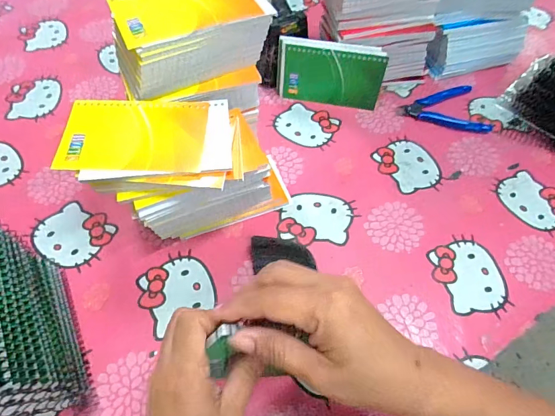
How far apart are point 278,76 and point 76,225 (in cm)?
32.1

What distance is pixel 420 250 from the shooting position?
423 millimetres

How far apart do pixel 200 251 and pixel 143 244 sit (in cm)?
6.4

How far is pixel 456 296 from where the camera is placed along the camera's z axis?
0.395 meters

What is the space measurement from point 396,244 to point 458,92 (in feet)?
0.898

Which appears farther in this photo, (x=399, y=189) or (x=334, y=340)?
(x=399, y=189)

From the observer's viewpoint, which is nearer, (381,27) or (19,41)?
(381,27)

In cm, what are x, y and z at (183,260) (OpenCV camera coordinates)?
(-10.1, 5.7, 40.7)

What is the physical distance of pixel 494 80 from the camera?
580 millimetres

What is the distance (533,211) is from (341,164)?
0.231 metres

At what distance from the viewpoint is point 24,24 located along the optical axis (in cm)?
62.3

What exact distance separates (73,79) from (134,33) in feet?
0.921

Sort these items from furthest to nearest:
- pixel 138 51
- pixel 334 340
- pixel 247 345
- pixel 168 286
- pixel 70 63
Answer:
pixel 70 63, pixel 168 286, pixel 138 51, pixel 247 345, pixel 334 340

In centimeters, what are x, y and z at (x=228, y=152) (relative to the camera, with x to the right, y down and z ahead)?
(-4.5, -5.1, 34.6)

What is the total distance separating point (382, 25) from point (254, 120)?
21.6 centimetres

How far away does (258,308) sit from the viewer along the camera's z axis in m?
0.222

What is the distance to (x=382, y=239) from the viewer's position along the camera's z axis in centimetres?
42.8

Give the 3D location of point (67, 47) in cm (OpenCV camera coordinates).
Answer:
(-33.3, -25.3, 59.6)

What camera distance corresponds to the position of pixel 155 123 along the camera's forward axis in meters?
0.354

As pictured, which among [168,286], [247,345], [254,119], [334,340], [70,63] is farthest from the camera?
[70,63]

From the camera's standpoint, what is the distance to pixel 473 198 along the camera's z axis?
1.523 ft

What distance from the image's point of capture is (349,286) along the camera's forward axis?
0.725 feet

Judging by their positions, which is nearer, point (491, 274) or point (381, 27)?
point (491, 274)
